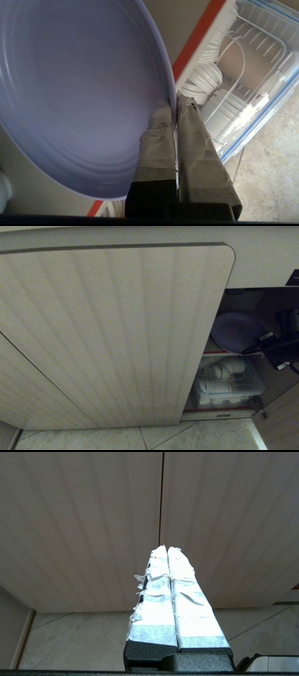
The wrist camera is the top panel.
Camera distance of the surface at (x=295, y=202)? Tell me briefly.
=> Roughly 557mm from the viewpoint.
does the camera sit more than 350mm from the dish at pixel (x=66, y=93)
True or false?
=> false
How long would a straight line from the dish at pixel (x=66, y=93) to the surface at (x=275, y=77) be? Tell me briefly.
=> 276mm
Identify whichever of the surface at (x=270, y=172) and the surface at (x=22, y=121) lies farther from the camera. Tell me briefly.
=> The surface at (x=270, y=172), by depth.
From where this photo was taken, how far away is the surface at (x=15, y=98)? Tell me briefly.
=> The camera is 188mm from the surface at (x=15, y=98).
Between the surface at (x=275, y=77) and the surface at (x=254, y=200), which is at greater depth? Tell me briefly.
=> Farther: the surface at (x=254, y=200)
